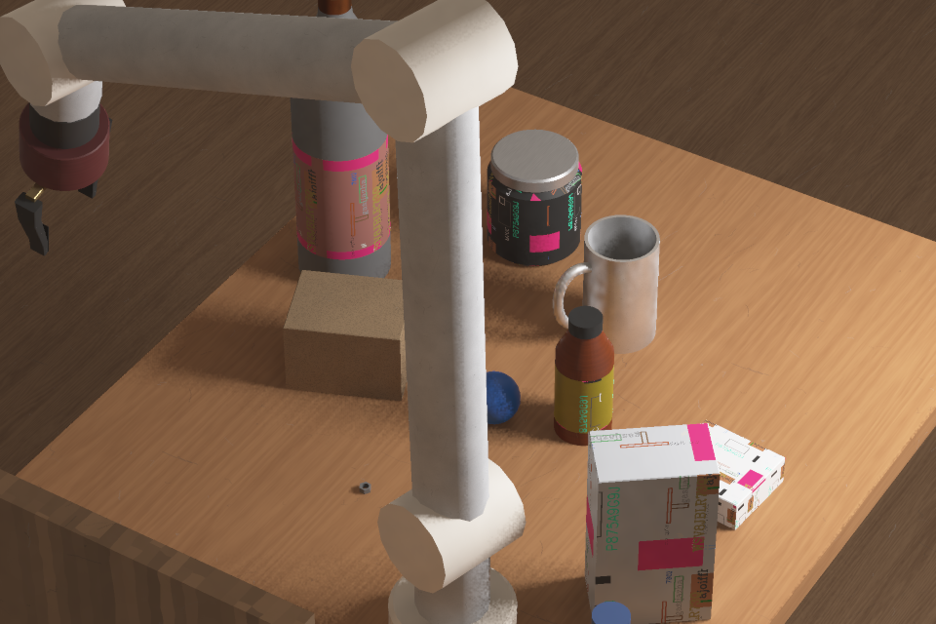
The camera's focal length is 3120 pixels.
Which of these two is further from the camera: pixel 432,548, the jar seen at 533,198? The jar seen at 533,198
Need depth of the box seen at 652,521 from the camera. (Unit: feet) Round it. About 8 ft
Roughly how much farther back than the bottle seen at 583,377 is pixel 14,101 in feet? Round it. About 5 ft
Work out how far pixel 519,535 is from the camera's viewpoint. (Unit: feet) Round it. About 8 ft
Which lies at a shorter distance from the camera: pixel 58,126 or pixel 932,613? Pixel 58,126
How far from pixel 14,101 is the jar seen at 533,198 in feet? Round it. About 5 ft
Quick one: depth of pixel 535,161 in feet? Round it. About 10 ft
